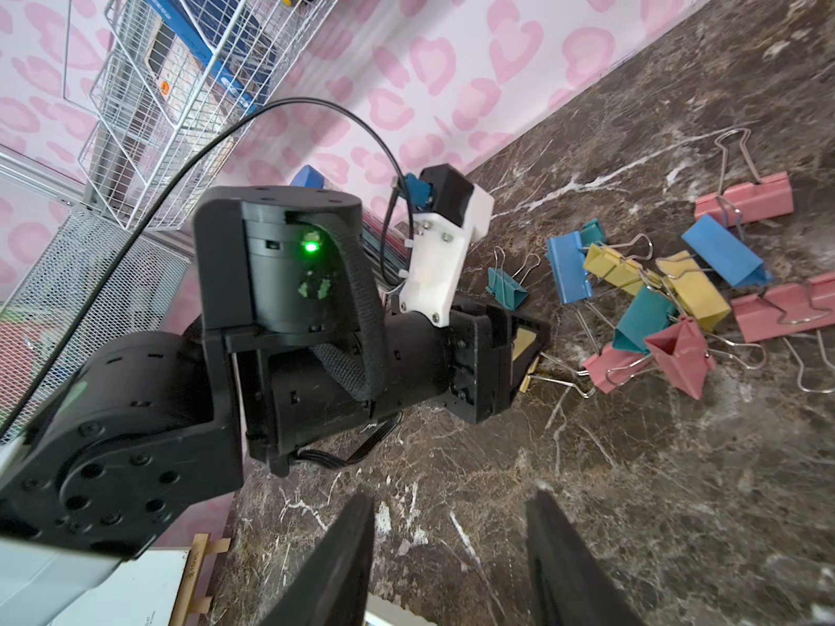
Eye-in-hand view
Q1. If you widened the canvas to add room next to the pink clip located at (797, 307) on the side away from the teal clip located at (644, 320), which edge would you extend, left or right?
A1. right

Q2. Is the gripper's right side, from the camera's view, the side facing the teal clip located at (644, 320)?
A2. yes

